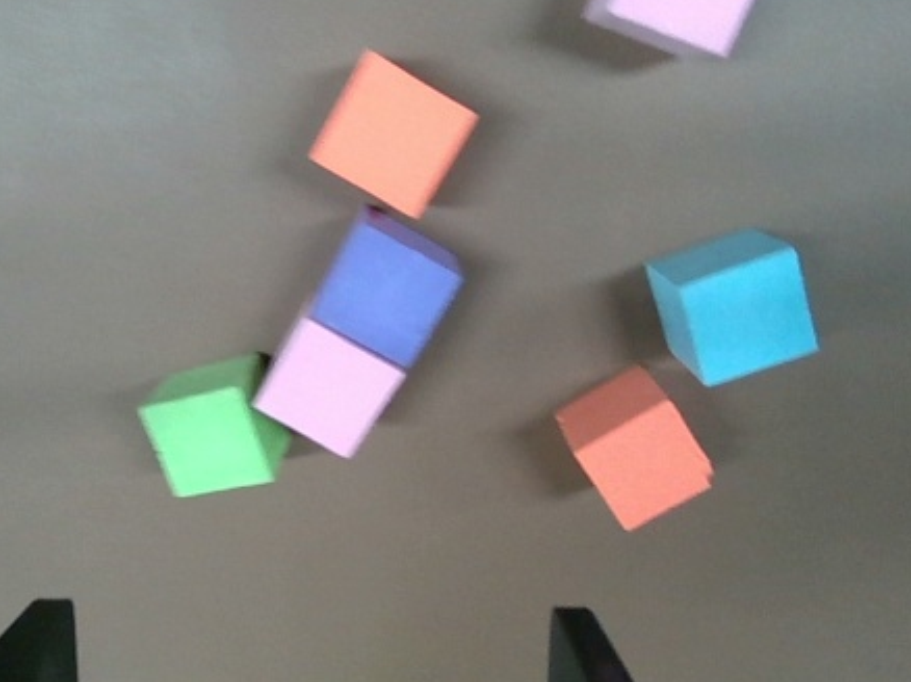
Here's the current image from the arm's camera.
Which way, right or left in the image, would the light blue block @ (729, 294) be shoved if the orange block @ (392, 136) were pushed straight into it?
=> Right.
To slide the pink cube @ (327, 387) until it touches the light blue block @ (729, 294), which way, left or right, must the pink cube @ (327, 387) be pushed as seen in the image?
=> Right.
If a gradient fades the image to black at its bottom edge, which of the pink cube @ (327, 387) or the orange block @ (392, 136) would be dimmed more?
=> The pink cube.
